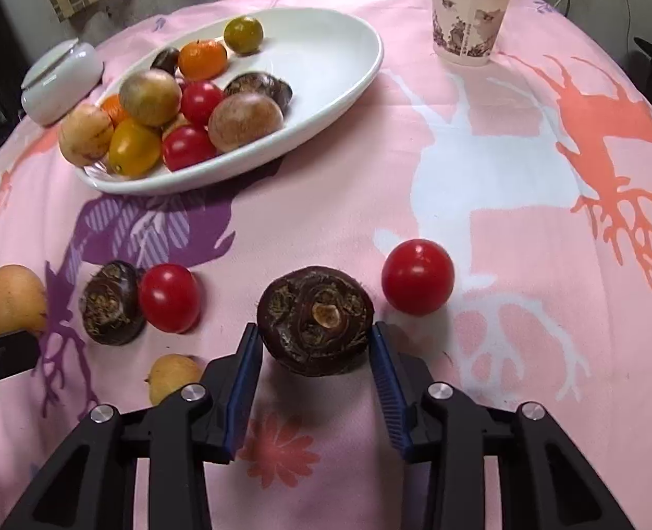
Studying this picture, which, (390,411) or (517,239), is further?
(517,239)

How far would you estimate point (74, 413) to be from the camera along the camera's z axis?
124 mm

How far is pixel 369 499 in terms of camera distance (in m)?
0.101

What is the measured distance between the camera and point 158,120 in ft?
0.524

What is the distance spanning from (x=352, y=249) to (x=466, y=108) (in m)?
0.132

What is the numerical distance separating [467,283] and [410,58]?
19.8cm

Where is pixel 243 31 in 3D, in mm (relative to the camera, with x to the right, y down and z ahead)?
(-74, -211, 227)

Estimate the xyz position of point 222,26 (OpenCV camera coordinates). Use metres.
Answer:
(-0.109, -0.253, 0.259)

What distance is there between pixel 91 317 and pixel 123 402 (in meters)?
0.045

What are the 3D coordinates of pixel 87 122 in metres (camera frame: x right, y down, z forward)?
(-0.150, -0.088, 0.145)

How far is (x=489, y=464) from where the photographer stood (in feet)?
0.322

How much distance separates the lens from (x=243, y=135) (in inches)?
5.79

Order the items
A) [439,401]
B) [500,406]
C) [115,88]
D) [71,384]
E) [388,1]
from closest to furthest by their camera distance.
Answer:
[439,401], [500,406], [71,384], [115,88], [388,1]

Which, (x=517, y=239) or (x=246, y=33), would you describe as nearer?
(x=517, y=239)

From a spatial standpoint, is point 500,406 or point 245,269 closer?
point 500,406

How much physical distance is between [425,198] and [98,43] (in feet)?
4.296

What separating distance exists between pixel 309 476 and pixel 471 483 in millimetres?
79

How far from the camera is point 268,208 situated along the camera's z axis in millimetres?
167

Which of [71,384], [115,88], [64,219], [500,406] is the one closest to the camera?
[500,406]

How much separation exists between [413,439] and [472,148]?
162mm

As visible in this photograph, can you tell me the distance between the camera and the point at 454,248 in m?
0.143

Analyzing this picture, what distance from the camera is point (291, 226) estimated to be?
0.527 ft

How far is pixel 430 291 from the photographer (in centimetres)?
11.6
